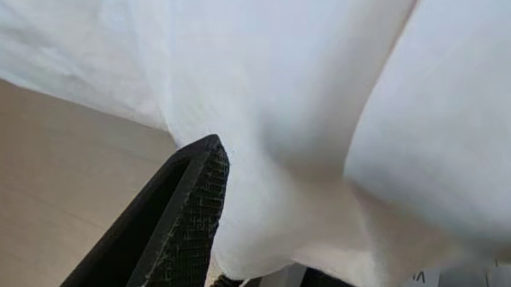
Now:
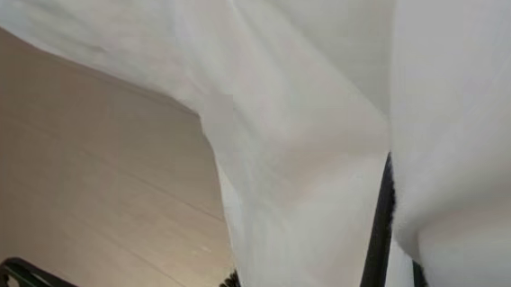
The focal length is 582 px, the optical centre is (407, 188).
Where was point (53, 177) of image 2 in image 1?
[31, 240]
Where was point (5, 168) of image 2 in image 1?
out of view
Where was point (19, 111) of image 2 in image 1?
out of view
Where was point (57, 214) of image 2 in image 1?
[34, 277]
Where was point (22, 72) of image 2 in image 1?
[3, 137]
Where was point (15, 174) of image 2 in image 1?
out of view
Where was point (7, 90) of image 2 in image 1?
out of view
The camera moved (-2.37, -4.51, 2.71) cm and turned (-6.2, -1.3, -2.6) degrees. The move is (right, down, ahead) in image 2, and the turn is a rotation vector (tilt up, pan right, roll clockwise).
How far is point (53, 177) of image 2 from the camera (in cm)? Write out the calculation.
Same point in image 1: (31, 240)
Lens distortion: small
Without the rotation = (31, 240) rotated by (6.2, 1.3, 2.6) degrees = (50, 160)
Shift in y = 160 - 177 = -17 px
Pixels from centre = 160 - 188 = -28 px
Depth = (focal length * move down - pixels from centre * move ahead) / shift = (582 * (-4.51) - (-28) * 2.71) / (-17) = (-2624.82 - (-75.88)) / (-17) = -2548.94 / (-17) = 149.9 cm
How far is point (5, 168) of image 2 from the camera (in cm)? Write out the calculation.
Same point in image 1: out of view, so can't triangulate
Estimated depth: about 163.3 cm
